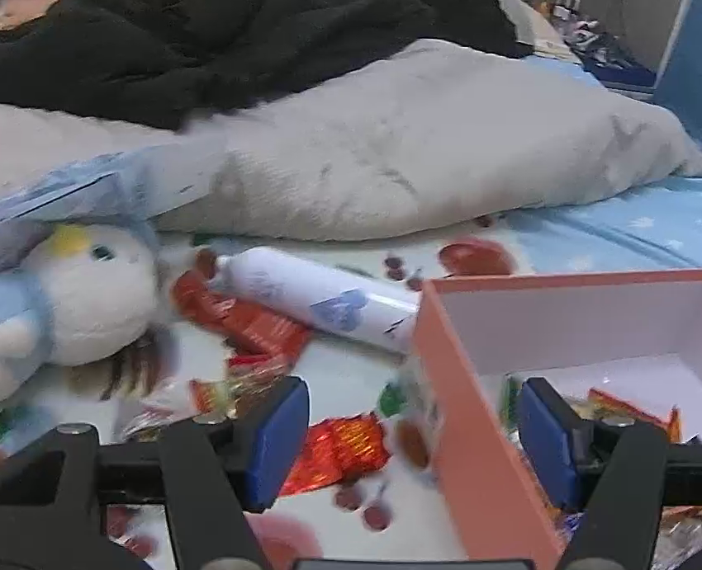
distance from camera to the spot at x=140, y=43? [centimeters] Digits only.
73.7
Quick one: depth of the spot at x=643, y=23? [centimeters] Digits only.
191.0
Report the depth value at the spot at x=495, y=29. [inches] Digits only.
56.6
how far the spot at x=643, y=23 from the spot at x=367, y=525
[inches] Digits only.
83.4
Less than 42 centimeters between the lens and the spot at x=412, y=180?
nope
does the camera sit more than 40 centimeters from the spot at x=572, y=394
yep
